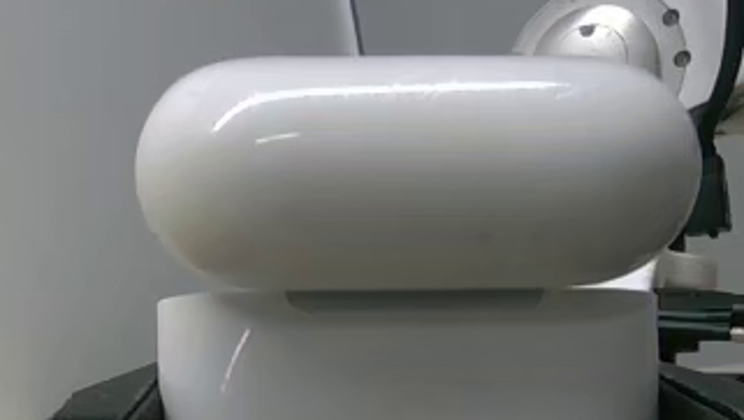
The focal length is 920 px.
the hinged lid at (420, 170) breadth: 2.0 cm
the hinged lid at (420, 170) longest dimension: 4.8 cm
